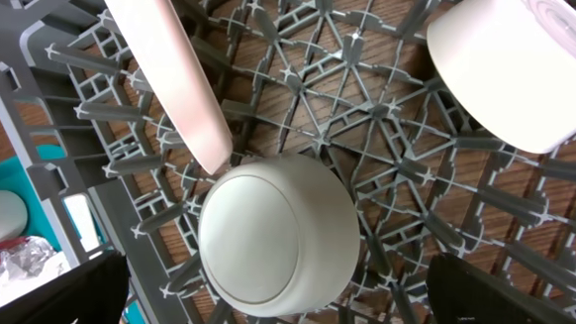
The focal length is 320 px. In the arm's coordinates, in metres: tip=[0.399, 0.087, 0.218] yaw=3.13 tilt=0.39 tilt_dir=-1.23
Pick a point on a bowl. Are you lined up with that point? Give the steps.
Bowl: pixel (278, 234)
Going straight down, the gripper lands at: (301, 200)
Error right in the picture ≈ -0.013 m
Error up in the picture ≈ -0.020 m
Picture right, in the arm's axes = (cos(yaw), sin(yaw)) = (cos(3.13), sin(3.13)) = (-1.000, 0.012)
Picture up, in the arm's axes = (-sin(yaw), cos(yaw)) = (-0.012, -1.000)
Move = error right × picture right + error up × picture up = -0.013 × (-1.000, 0.012) + (-0.020) × (-0.012, -1.000) = (0.013, 0.020) m
Goal = tip + move = (0.399, 0.087) + (0.013, 0.020) = (0.412, 0.107) m
Length of the move = √(0.013² + 0.020²) = 0.024 m
Lined up (within 0.02 m)? 0.024 ≥ 0.02, so no
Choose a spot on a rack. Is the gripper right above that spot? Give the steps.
Rack: pixel (53, 84)
Going straight down, the gripper lands at: (301, 200)
Error right in the picture ≈ -0.247 m
Error up in the picture ≈ 0.086 m
Picture right, in the arm's axes = (cos(yaw), sin(yaw)) = (cos(3.13), sin(3.13)) = (-1.000, 0.012)
Picture up, in the arm's axes = (-sin(yaw), cos(yaw)) = (-0.012, -1.000)
Move = error right × picture right + error up × picture up = -0.247 × (-1.000, 0.012) + 0.086 × (-0.012, -1.000) = (0.246, -0.089) m
Goal = tip + move = (0.399, 0.087) + (0.246, -0.089) = (0.645, -0.002) m
Length of the move = √(0.246² + (-0.089)²) = 0.262 m
Lined up (within 0.02 m)? 0.262 ≥ 0.02, so no
